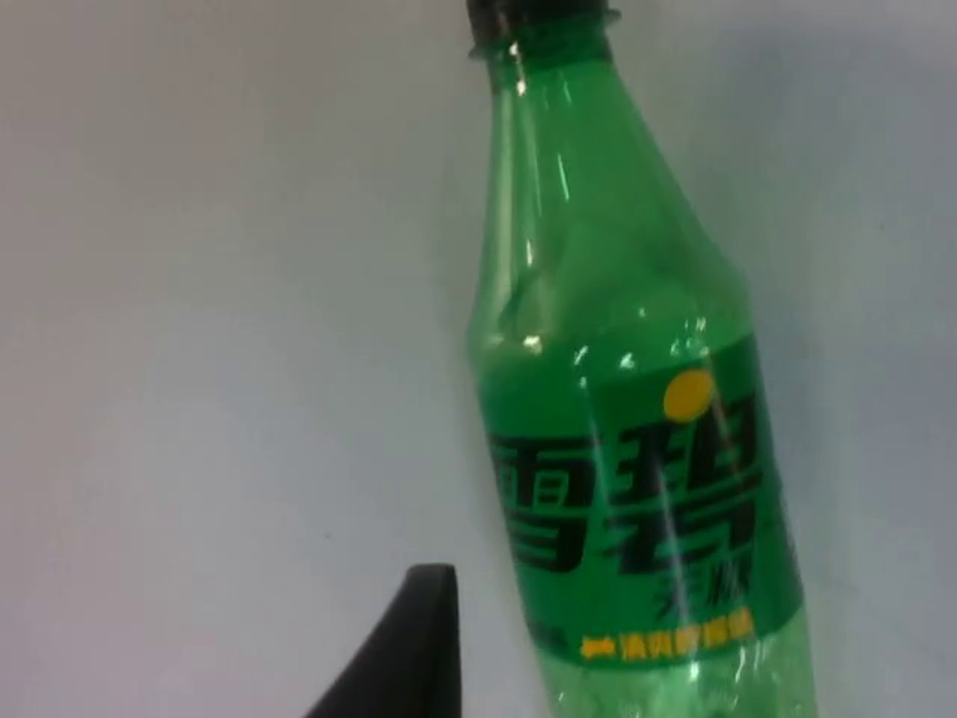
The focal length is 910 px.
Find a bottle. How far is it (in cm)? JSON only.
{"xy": [613, 355], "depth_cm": 18.0}
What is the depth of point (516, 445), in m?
0.190
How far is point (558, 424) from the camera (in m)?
0.183
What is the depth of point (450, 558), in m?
0.242
